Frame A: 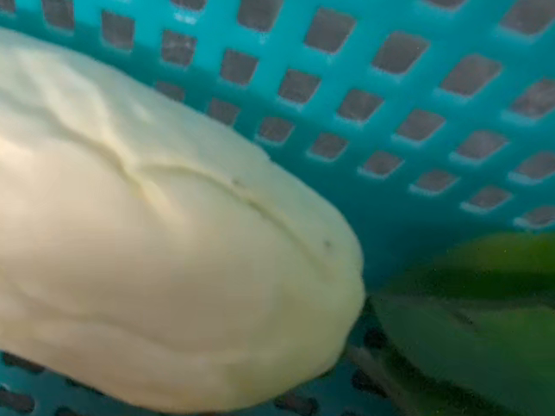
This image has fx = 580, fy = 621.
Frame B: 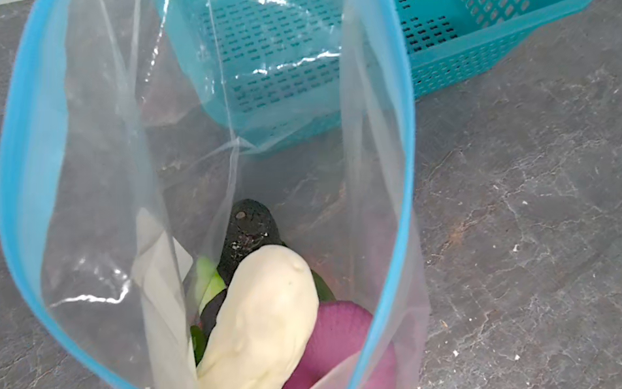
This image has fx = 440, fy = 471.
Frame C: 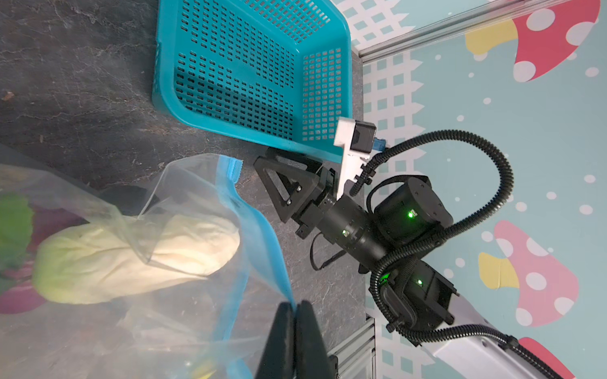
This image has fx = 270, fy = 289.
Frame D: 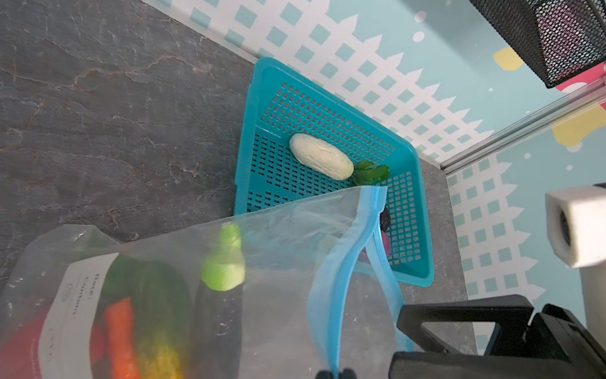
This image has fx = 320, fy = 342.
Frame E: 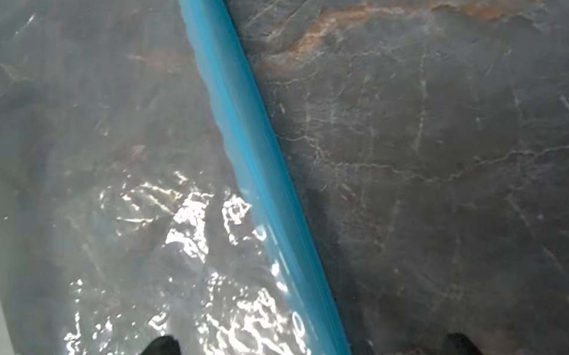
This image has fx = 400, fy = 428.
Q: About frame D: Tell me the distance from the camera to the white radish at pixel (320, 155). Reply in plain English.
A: Depth: 545 mm.
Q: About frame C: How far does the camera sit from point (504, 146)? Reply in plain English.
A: Somewhere near 638 mm.
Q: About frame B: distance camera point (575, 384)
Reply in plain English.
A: It's 373 mm away.
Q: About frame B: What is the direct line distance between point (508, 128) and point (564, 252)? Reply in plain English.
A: Around 129 mm, point to point.
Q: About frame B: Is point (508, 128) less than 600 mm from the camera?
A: Yes
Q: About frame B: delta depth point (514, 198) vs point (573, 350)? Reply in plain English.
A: It's 60 mm deeper.
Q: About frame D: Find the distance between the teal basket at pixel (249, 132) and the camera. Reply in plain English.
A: The teal basket at pixel (249, 132) sits about 396 mm away.
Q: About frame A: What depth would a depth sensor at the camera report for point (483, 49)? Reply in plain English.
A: Somewhere near 94 mm.
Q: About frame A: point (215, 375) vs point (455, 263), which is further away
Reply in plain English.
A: Point (455, 263) is the more distant one.
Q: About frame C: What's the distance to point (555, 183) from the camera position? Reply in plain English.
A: Estimated at 588 mm.
